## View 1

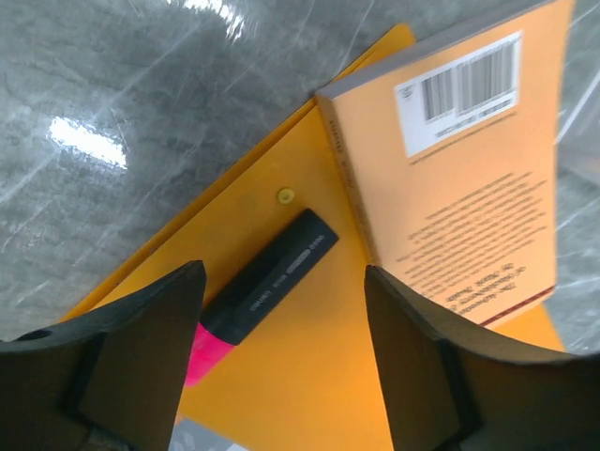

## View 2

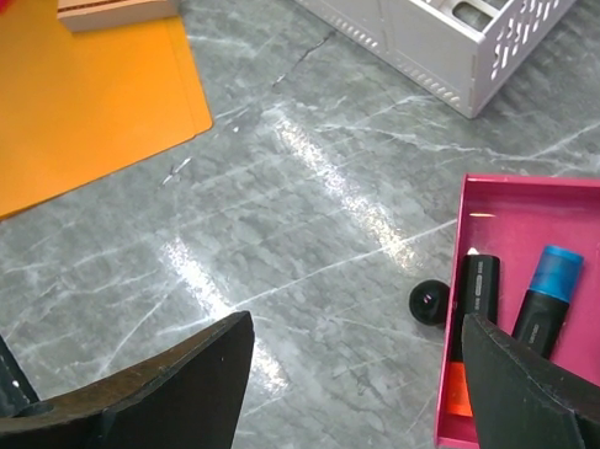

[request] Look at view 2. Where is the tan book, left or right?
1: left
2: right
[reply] 1
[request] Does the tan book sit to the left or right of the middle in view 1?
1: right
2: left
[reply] 1
